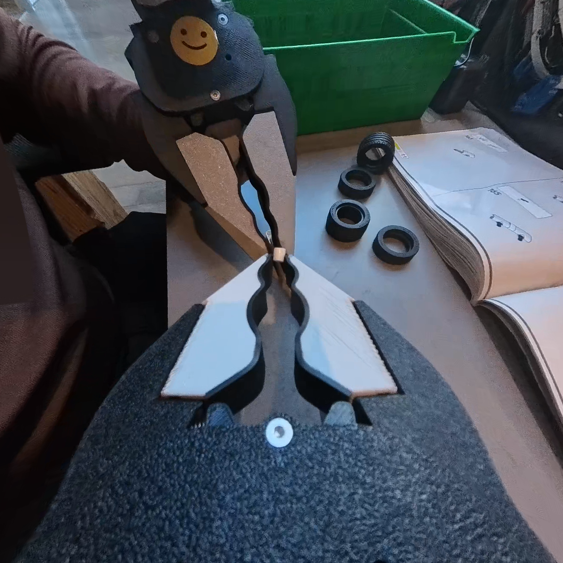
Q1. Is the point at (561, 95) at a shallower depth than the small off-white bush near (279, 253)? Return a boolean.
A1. False

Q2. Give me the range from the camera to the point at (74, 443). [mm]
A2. 231 millimetres

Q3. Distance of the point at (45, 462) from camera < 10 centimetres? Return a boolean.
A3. False

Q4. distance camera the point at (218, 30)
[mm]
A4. 136 millimetres

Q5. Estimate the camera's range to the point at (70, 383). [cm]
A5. 21.7 centimetres

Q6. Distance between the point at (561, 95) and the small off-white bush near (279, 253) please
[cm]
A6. 43.9 centimetres

